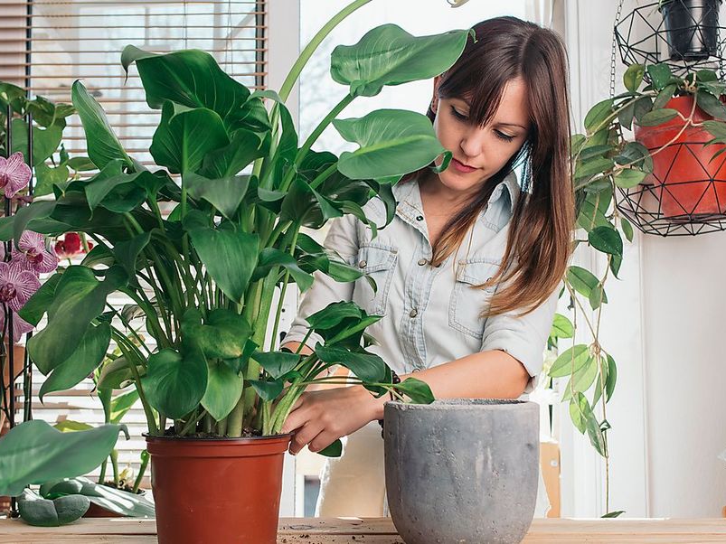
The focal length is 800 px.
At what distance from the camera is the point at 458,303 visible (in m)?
1.27

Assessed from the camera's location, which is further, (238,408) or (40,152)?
(40,152)

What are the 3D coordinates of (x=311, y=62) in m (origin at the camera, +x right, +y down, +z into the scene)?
(-0.14, -0.56, 2.15)

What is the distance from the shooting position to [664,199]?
1.58m

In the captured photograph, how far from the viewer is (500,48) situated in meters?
1.18

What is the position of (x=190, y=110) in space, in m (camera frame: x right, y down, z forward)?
(-0.11, -0.11, 0.53)

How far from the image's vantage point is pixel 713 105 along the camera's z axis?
1.48 meters

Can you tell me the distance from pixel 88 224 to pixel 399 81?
0.27m

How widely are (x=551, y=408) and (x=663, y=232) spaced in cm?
76

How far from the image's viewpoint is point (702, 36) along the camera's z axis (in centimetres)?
158

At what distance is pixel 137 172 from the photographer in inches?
23.4

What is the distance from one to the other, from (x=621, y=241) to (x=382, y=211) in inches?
20.5

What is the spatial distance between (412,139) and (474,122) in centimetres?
58

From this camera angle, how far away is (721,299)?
164cm

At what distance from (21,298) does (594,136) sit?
1.12 m

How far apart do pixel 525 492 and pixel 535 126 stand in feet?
2.33

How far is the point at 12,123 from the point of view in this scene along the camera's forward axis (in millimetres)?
1503

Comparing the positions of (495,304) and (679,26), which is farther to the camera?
(679,26)

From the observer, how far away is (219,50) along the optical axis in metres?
2.09

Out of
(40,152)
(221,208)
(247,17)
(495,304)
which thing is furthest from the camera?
(247,17)

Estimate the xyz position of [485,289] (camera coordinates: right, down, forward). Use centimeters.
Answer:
(19, 3, 125)

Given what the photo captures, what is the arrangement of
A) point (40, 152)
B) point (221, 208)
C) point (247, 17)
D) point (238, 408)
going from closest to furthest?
point (221, 208), point (238, 408), point (40, 152), point (247, 17)
